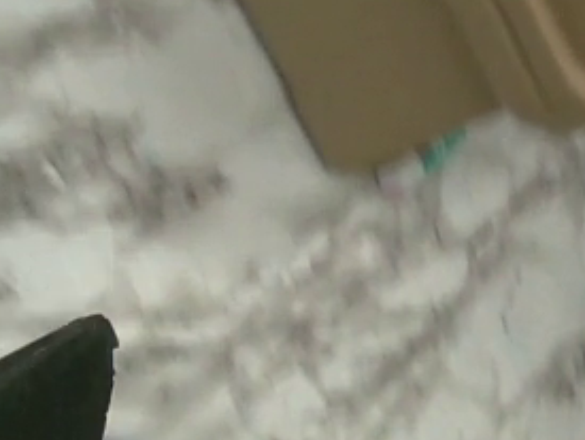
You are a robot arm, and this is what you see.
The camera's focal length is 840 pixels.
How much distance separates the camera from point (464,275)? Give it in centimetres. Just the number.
51.4
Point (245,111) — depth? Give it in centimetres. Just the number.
45.8
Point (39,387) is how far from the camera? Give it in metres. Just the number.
0.123
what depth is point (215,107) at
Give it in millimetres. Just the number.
449
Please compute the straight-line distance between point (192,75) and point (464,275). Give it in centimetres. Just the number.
20.5
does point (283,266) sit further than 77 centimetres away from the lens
no
